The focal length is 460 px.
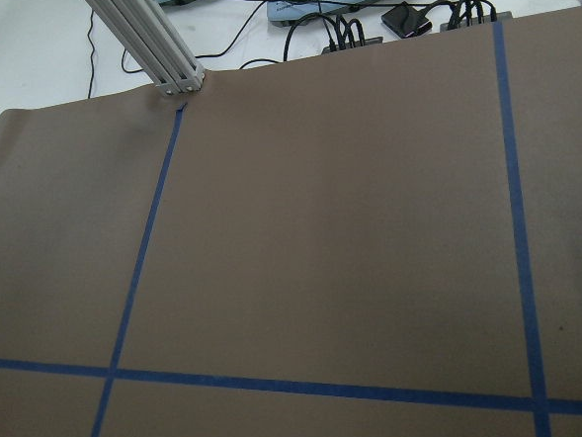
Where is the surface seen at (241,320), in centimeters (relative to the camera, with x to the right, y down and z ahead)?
(-4.8, 10.0, 44.7)

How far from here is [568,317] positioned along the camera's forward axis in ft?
1.148

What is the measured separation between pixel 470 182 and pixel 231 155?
0.273 metres

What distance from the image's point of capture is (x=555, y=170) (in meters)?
0.406

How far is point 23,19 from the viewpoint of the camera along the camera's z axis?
1165 mm

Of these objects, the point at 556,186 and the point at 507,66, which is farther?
the point at 507,66

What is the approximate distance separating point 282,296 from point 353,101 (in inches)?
9.37

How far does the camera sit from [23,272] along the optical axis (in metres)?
0.585

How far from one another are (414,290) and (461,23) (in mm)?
399

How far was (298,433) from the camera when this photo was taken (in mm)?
381

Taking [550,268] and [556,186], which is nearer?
[550,268]

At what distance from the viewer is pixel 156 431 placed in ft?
1.397

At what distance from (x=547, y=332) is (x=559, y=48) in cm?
29.2

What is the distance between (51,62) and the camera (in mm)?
1012

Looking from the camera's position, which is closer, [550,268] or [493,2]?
[550,268]

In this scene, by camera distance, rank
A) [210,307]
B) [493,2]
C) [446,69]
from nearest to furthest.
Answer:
[210,307] → [446,69] → [493,2]

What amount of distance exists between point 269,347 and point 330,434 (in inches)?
3.64

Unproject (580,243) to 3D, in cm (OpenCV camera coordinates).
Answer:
(23.6, 2.1, 37.1)

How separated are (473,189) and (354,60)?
227 mm

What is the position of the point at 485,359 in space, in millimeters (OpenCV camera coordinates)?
(152, 110, 357)

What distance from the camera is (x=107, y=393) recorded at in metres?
0.462

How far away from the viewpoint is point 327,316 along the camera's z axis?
41.8 centimetres

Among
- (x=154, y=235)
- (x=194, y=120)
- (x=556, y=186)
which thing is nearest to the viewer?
(x=556, y=186)
